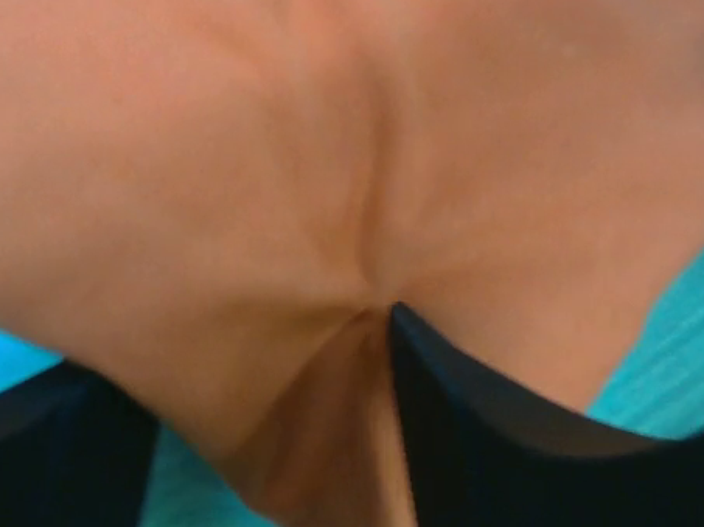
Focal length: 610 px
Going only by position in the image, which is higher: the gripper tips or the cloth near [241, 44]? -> the cloth near [241, 44]
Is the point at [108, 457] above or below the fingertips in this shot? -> below
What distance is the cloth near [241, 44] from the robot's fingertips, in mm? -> 64
